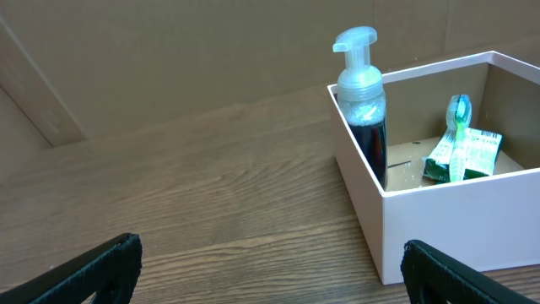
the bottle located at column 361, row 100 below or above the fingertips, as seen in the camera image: above
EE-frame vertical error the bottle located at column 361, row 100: 0.004 meters up
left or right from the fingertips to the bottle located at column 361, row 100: right
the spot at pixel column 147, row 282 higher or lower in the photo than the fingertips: lower
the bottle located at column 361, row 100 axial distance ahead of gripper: 0.179 meters
